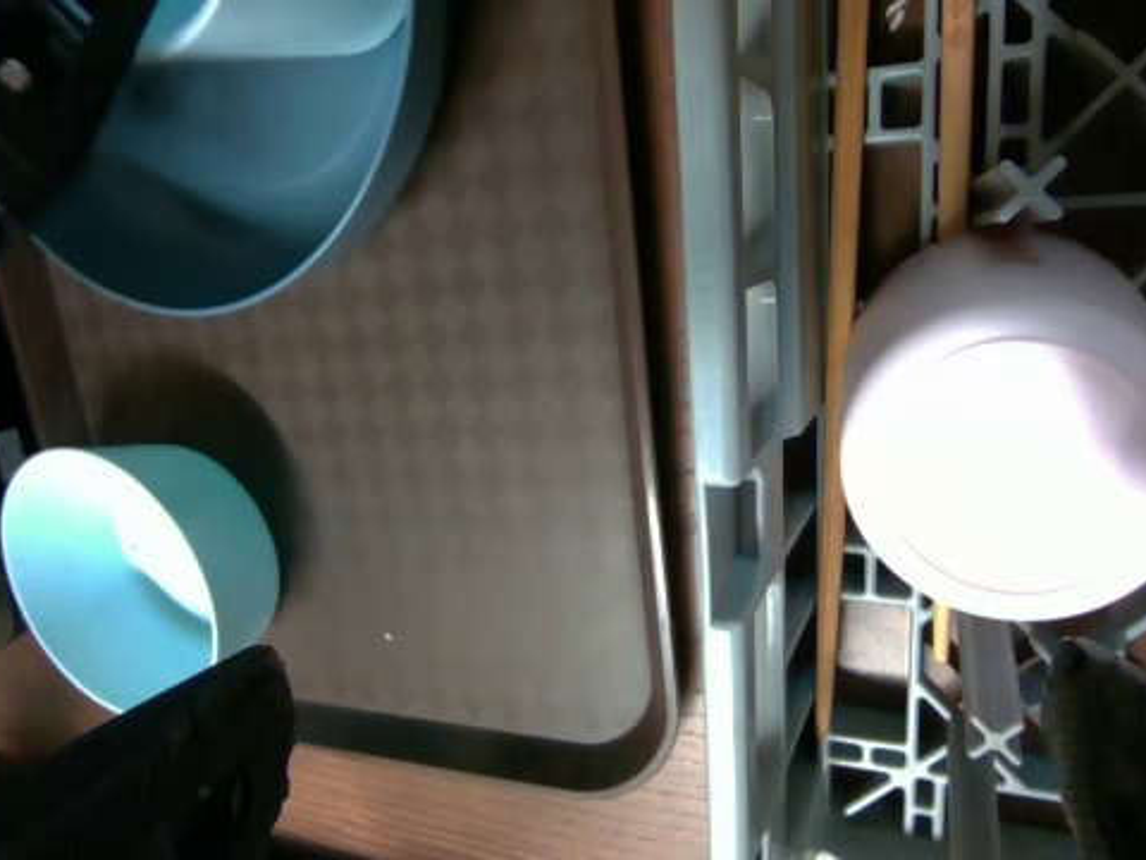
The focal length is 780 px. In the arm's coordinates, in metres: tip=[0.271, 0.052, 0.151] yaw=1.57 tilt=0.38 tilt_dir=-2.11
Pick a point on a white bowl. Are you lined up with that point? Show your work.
White bowl: pixel (1030, 455)
Going straight down, the gripper lands at: (776, 494)
Offset right in the image ≈ 0.046 m
Offset up in the image ≈ 0.023 m
Image right, in the arm's axes = (cos(yaw), sin(yaw)) = (cos(1.57), sin(1.57)) = (0.001, 1.000)
Image up, in the arm's axes = (-sin(yaw), cos(yaw)) = (-1.000, 0.001)
Move = offset right · image right + offset up · image up = 0.046 · (0.001, 1.000) + 0.023 · (-1.000, 0.001) = (-0.023, 0.046) m
New position = tip + move = (0.271, 0.052) + (-0.023, 0.046) = (0.248, 0.098) m
Distance to move = √((-0.023)² + 0.046²) = 0.051 m
Lined up (within 0.02 m)? 0.051 ≥ 0.02, so no
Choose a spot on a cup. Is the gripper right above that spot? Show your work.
Cup: pixel (134, 533)
Going straight down, the gripper lands at: (776, 494)
Offset right in the image ≈ -0.310 m
Offset up in the image ≈ -0.078 m
Image right, in the arm's axes = (cos(yaw), sin(yaw)) = (cos(1.57), sin(1.57)) = (0.001, 1.000)
Image up, in the arm's axes = (-sin(yaw), cos(yaw)) = (-1.000, 0.001)
Move = offset right · image right + offset up · image up = -0.310 · (0.001, 1.000) + (-0.078) · (-1.000, 0.001) = (0.078, -0.310) m
New position = tip + move = (0.271, 0.052) + (0.078, -0.310) = (0.349, -0.258) m
Distance to move = √(0.078² + (-0.310)²) = 0.320 m
Lined up (within 0.02 m)? 0.320 ≥ 0.02, so no
